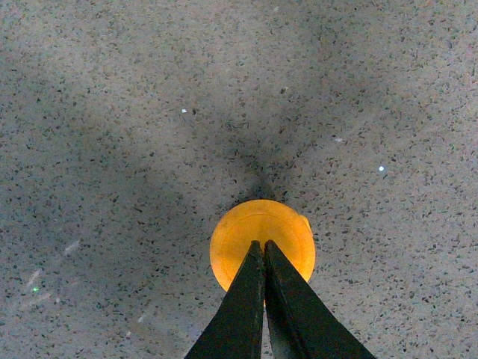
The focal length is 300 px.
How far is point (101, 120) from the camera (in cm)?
17.8
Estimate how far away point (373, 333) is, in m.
0.161
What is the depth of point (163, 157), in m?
0.172
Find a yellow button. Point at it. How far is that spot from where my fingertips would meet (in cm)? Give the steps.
Where the fingertips would meet: at (262, 250), depth ≈ 10.0 cm
Yellow button: at (259, 220), depth ≈ 10.6 cm
Forward = object depth - fingertip depth = 10.6 - 10.0 = 0.6 cm
Right of the fingertips ≈ -0.1 cm
Down from the fingertips ≈ -0.9 cm
Distance = sqrt(forward^2 + right^2 + down^2) = sqrt(0.6^2 + (-0.1)^2 + (-0.9)^2) = 1.1 cm
